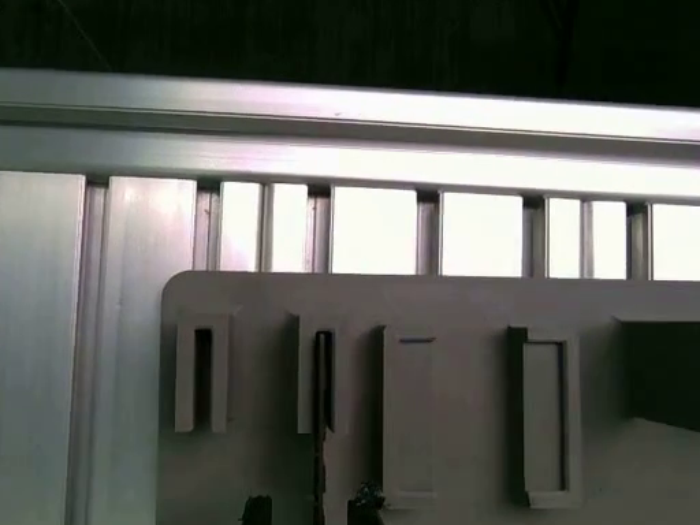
> Looking at the picture, what's the actual width of the grey slot block seen at (548, 362)? Tell me briefly.
Probably around 1.8 cm.
> What's your best estimate of how long the grey slot block seen at (548, 362) is? Tell me briefly.
Looks like 5.7 cm.
> If I'm looking through this camera, how far away is the grey slot block seen at (548, 362)? Tell me briefly.
17.8 cm or so.
